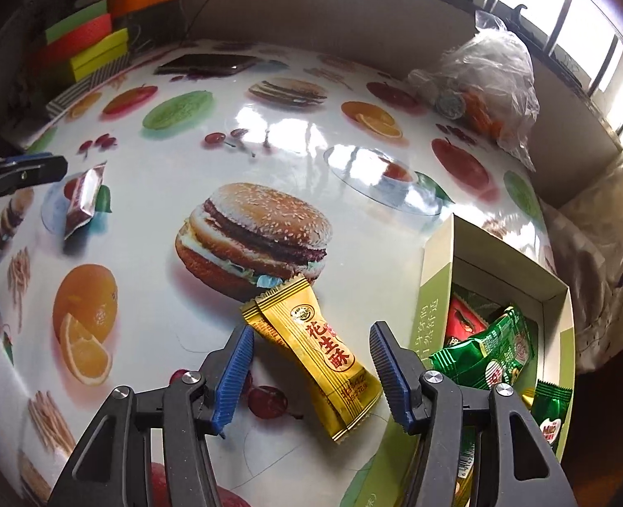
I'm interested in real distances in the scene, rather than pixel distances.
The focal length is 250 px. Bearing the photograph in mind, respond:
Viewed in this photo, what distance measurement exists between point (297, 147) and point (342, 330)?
153 millimetres

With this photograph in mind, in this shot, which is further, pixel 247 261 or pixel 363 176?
pixel 363 176

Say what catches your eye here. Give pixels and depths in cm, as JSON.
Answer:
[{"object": "green box", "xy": [435, 311], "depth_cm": 11.6}, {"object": "yellow candy", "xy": [319, 352], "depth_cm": 10.7}]

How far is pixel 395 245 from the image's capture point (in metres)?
0.166

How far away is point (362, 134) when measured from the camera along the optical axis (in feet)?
0.757

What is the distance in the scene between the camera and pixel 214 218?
156 millimetres

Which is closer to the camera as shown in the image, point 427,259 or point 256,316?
point 256,316

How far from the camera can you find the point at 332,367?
0.103m

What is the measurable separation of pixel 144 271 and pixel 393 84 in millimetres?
427

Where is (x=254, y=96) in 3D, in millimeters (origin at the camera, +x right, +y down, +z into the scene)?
(-64, -178, 244)

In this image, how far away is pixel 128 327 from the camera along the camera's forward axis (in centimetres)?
11.3

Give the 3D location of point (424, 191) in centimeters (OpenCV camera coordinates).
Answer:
(9.8, -5.4, 20.1)

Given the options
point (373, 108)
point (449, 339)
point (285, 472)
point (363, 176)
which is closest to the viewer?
point (285, 472)

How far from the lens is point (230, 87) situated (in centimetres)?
25.5

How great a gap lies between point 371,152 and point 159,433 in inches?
10.27

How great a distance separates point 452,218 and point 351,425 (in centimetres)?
12.4

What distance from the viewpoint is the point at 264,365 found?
117 millimetres

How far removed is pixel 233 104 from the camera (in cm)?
23.1
